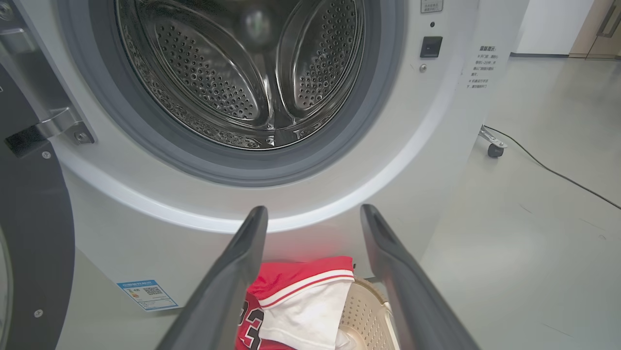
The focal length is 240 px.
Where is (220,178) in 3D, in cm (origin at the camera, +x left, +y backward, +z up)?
(11.7, -31.5, 1.4)

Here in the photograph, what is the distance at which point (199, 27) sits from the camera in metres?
0.26

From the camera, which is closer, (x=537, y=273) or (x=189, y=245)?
(x=189, y=245)

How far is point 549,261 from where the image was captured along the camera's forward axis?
56.3 centimetres

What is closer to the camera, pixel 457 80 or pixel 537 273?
pixel 457 80

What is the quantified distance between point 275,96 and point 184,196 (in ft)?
0.60

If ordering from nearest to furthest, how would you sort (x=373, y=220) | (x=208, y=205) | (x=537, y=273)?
(x=373, y=220) → (x=208, y=205) → (x=537, y=273)

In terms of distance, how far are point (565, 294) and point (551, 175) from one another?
0.52m

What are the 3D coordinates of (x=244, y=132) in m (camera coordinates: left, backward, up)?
(0.089, -0.326, 0.076)

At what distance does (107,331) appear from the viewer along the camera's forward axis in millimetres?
464

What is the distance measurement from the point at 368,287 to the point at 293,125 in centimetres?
27.2

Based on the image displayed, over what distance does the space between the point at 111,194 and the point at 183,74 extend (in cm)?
17.2

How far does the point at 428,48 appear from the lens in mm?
249

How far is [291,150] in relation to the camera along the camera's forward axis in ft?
1.06

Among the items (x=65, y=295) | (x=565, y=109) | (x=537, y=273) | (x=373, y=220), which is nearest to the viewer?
(x=373, y=220)

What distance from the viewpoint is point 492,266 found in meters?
0.56

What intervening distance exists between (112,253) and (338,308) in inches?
13.78

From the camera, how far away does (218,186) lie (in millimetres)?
324

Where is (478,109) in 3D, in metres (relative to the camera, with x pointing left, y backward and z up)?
(-0.206, -0.285, 0.098)

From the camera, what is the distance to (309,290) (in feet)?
1.18

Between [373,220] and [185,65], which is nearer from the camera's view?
[373,220]

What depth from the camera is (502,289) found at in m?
0.51

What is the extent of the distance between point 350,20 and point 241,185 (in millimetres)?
239
